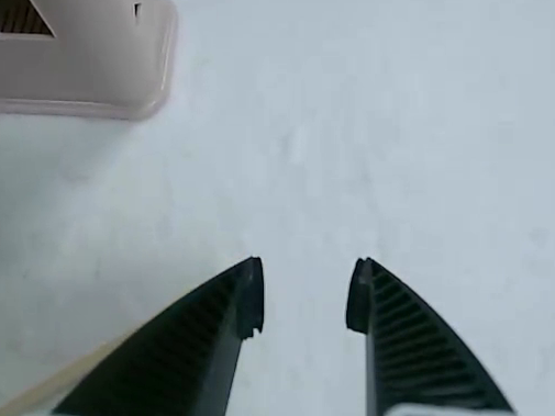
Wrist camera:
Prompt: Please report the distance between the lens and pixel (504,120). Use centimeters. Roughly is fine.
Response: 24cm

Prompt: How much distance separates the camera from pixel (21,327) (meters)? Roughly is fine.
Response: 0.21m

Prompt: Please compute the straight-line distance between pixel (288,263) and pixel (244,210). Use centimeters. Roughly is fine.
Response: 3cm

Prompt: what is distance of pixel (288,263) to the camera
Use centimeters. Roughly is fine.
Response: 22cm

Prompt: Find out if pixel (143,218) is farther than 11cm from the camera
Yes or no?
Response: yes

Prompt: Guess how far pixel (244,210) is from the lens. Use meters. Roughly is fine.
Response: 0.22m

